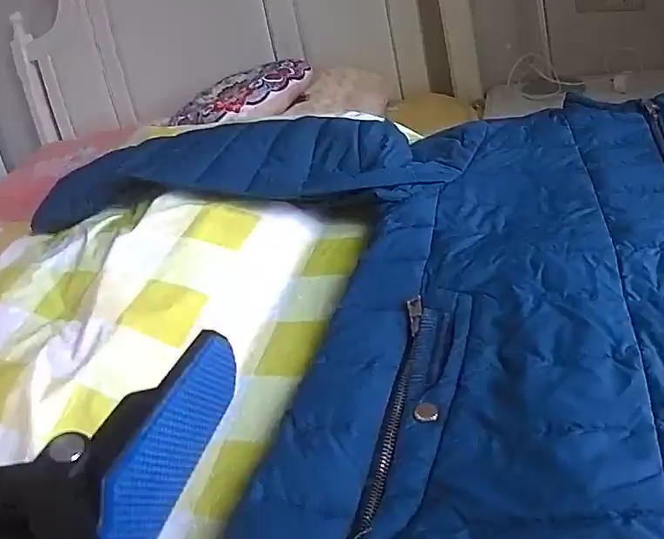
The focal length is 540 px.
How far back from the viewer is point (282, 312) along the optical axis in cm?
42.4

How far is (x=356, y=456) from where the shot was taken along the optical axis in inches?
10.57

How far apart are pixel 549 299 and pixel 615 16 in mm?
1140

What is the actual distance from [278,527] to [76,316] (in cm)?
26.5

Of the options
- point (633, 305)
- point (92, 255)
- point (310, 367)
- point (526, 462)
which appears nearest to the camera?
point (526, 462)

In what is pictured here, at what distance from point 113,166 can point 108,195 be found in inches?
1.95

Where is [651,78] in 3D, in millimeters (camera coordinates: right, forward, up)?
(757, 1062, 448)

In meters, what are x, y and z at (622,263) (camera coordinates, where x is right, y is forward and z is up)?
(0.187, 0.313, 0.000)

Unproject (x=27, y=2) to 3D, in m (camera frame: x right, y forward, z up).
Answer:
(-1.155, 1.526, 0.859)

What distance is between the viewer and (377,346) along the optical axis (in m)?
0.335

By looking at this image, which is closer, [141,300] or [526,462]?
[526,462]

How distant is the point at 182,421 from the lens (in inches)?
3.97

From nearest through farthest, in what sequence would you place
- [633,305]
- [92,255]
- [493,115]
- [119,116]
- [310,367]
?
[633,305] → [310,367] → [92,255] → [493,115] → [119,116]

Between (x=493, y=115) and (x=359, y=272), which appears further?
(x=493, y=115)

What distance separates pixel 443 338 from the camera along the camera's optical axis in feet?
1.056

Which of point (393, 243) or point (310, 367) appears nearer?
point (310, 367)

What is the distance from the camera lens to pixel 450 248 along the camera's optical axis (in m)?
0.395

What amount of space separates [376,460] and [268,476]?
0.185 feet

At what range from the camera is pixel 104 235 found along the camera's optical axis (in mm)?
494

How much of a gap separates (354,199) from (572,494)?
0.350 metres

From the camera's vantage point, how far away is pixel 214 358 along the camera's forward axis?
115 mm

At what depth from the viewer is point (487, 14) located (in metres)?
1.176

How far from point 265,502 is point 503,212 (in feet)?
1.004
